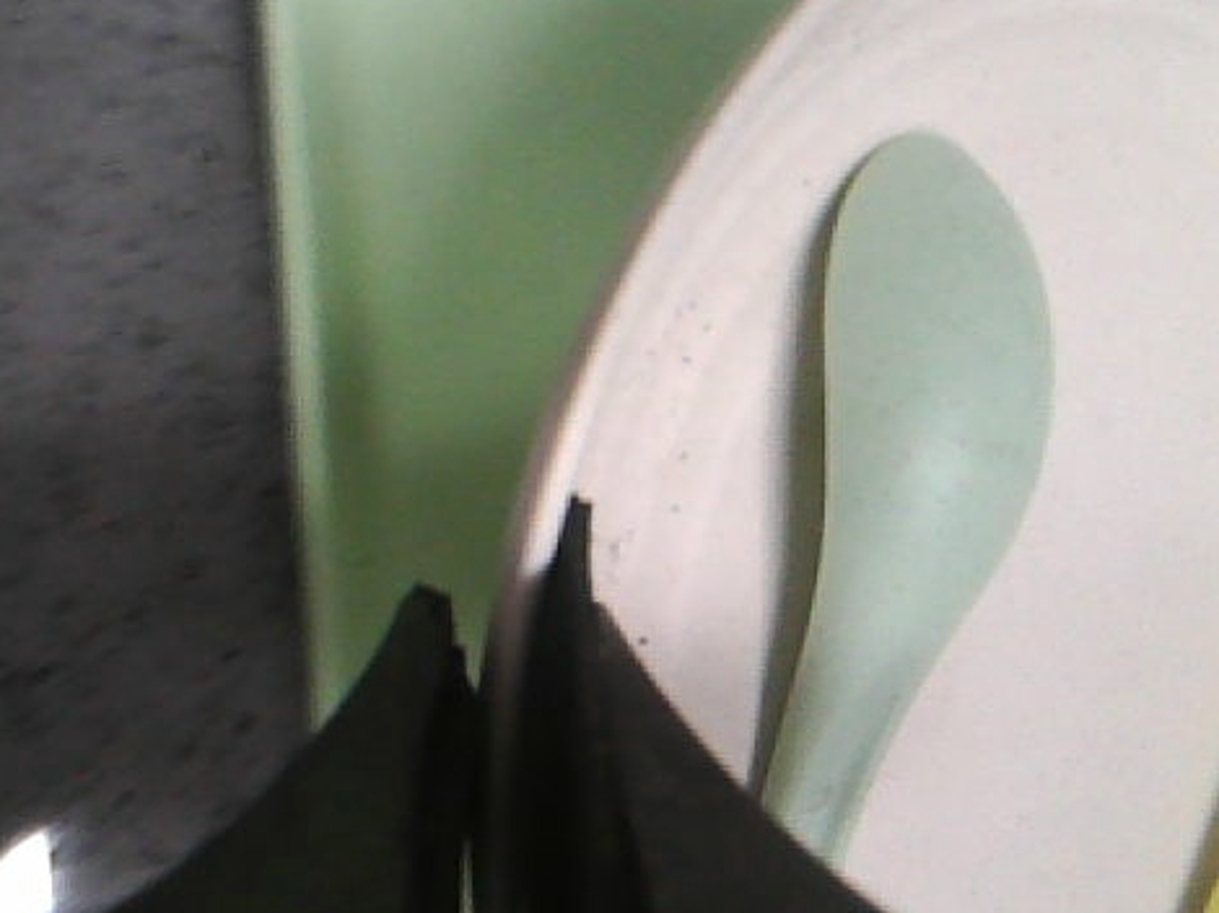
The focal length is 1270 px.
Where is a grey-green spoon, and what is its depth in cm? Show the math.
Position in the image: (934, 309)
Edges: (890, 734), (962, 152)
Apparent size = √((962 - 890)² + (734 - 152)²) = 586 px
Real size ≈ 7.8 cm
Distance = focal length × real size / apparent size = 1270 × 7.8 / 586 = 16.9 cm
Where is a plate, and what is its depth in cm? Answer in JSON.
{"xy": [1106, 11], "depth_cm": 16.9}
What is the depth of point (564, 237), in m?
0.233
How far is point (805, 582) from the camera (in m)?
0.164
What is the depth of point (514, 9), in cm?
23.3
